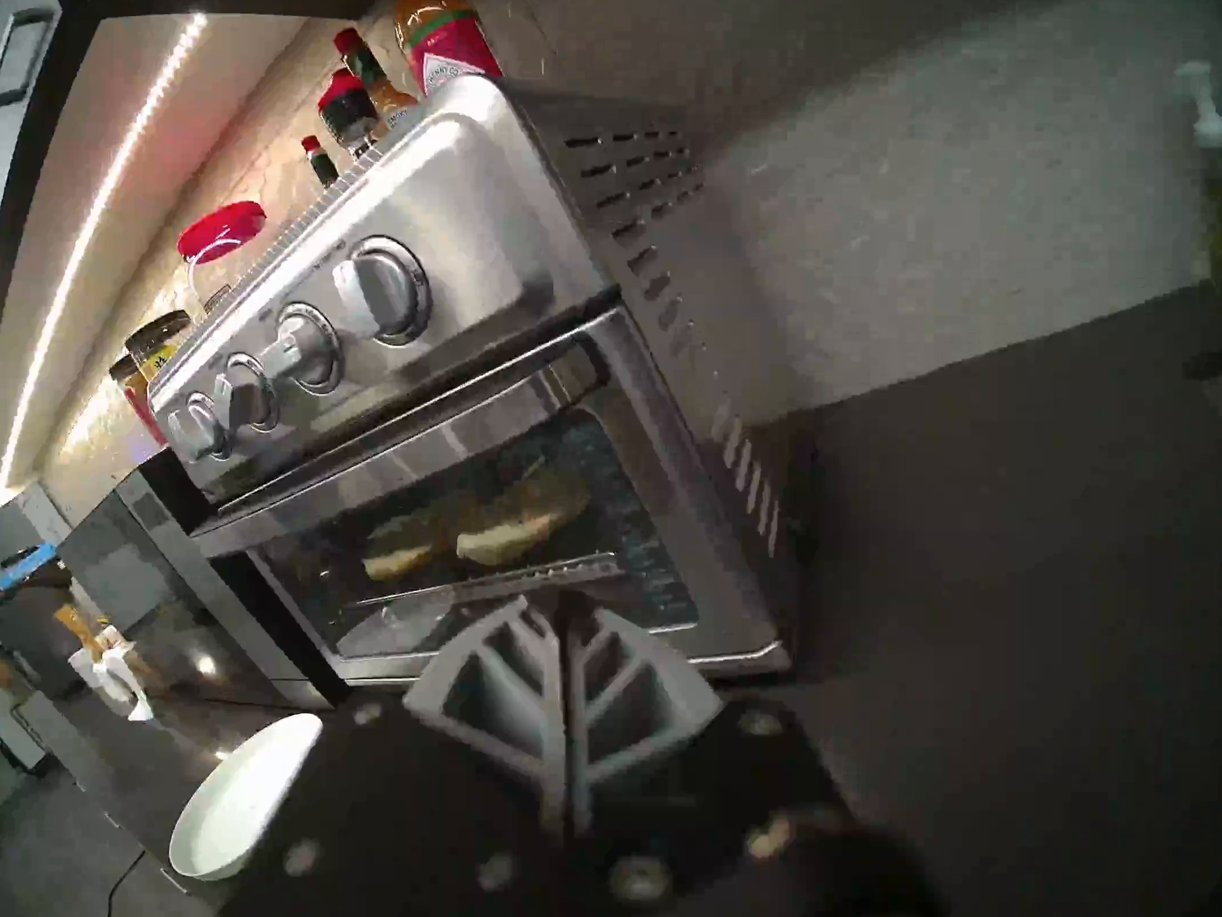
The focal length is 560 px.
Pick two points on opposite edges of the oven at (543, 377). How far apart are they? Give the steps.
True size ≈ 57.8 cm
Edges: (151, 388), (784, 371)
Size in the image = sqrt((784 - 151)^2 + (388 - 371)^2) = 633 px
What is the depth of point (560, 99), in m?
0.244
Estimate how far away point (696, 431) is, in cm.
25.1
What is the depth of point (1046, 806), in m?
0.177
